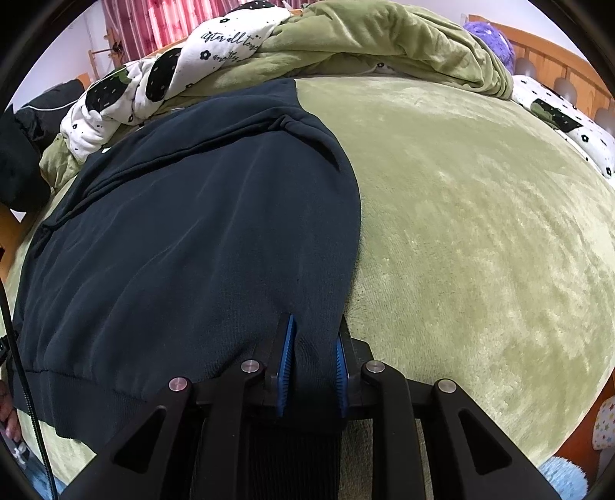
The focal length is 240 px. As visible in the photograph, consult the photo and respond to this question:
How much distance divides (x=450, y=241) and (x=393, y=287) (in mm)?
55

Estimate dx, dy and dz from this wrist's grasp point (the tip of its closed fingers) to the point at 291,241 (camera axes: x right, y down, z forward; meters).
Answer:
(-0.014, -0.049, 0.016)

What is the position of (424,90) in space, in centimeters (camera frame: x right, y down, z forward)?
(23.6, -36.3, 36.2)

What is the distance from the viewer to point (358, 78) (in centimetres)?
43.2

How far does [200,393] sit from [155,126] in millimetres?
378

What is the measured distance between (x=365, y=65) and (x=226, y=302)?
67.7 centimetres

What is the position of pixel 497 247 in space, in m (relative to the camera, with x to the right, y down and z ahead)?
(0.128, -0.010, 0.127)

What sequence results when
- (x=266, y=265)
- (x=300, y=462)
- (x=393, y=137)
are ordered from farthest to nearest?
(x=393, y=137) > (x=266, y=265) > (x=300, y=462)

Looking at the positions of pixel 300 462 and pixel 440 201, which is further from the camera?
pixel 440 201

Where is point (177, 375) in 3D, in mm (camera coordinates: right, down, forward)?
(-70, 58, 98)

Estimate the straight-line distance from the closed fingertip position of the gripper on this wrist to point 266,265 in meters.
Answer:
0.045

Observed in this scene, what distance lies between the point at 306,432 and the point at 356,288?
0.255ft

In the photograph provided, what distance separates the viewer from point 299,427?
0.285ft

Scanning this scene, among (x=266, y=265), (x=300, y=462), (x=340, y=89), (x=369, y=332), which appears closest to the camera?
(x=300, y=462)

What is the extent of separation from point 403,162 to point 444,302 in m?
0.137

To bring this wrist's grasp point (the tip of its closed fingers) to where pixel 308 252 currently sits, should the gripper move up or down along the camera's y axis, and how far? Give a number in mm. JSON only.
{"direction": "up", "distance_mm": 42}

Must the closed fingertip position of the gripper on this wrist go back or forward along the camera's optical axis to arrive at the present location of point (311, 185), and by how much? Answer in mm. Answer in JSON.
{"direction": "forward", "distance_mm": 45}

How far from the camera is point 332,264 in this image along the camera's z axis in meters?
0.132

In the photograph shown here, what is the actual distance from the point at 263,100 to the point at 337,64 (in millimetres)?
388

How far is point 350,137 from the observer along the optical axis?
22.7cm

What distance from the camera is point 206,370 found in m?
0.100

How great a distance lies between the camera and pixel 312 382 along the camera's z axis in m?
0.097

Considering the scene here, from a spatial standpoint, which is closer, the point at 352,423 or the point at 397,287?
the point at 352,423

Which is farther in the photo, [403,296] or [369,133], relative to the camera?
[369,133]

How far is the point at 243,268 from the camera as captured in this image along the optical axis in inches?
5.27

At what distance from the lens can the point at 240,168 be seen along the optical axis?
0.204 metres

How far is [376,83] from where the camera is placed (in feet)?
1.287
